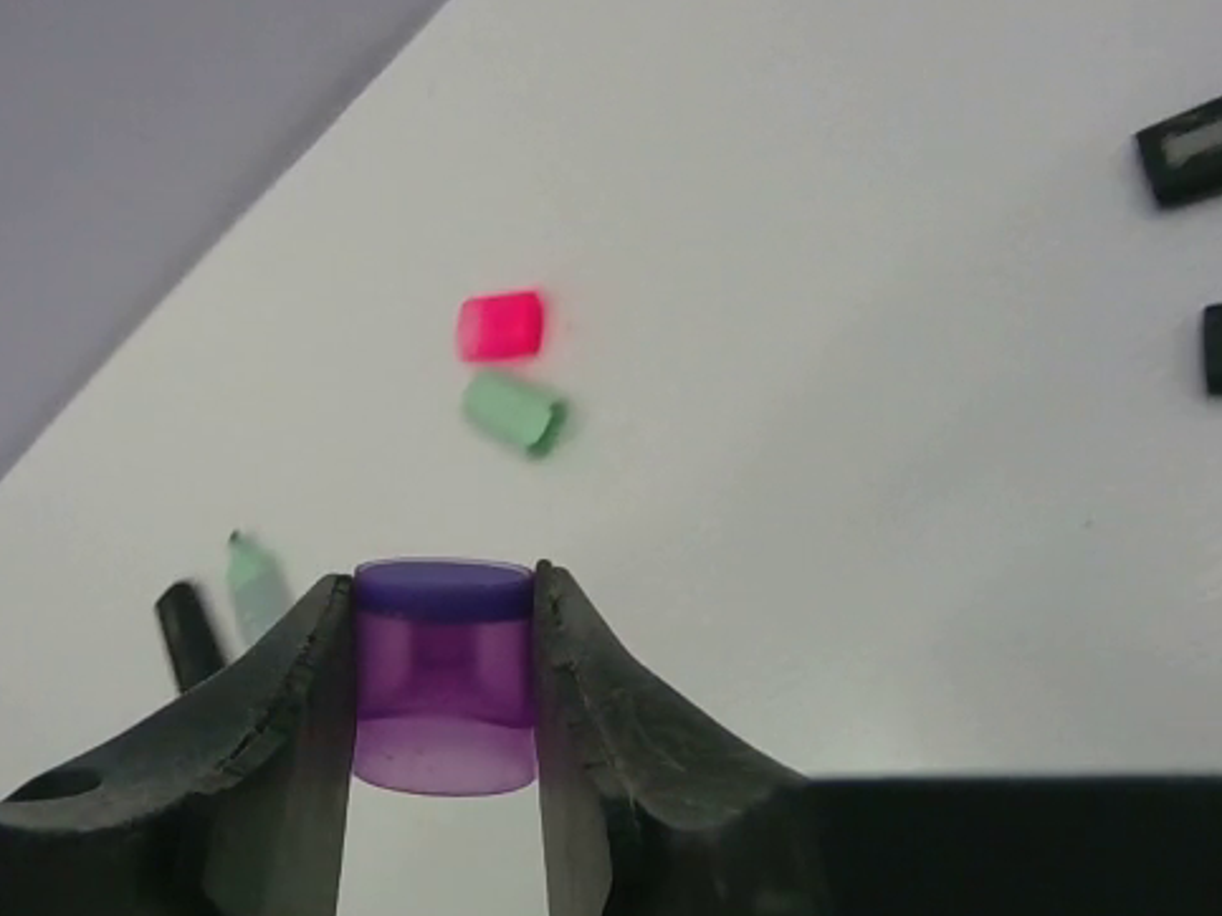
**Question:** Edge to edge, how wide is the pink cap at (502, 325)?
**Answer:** about 35 mm

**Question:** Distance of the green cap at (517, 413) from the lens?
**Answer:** about 361 mm

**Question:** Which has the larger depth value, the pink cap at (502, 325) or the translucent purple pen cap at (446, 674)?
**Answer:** the pink cap

